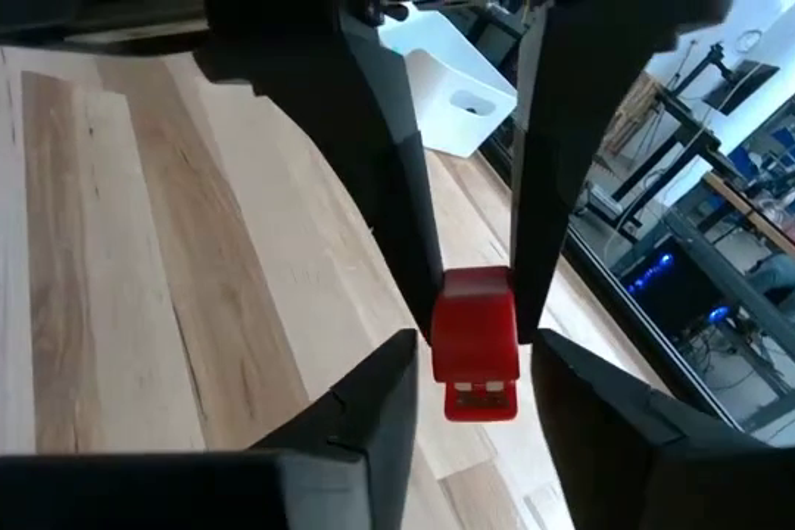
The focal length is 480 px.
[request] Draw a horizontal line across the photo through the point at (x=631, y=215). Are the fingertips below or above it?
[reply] The fingertips appear below the point at (x=631, y=215) in the photo.
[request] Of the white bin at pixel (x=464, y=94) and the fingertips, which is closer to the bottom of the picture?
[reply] The fingertips are nearer the bottom of the picture than the white bin at pixel (x=464, y=94).
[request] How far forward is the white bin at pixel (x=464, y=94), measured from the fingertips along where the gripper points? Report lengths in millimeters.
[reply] About 359 millimetres, forward only.
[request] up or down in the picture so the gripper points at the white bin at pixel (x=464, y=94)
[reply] It has to go up to point at the white bin at pixel (x=464, y=94).
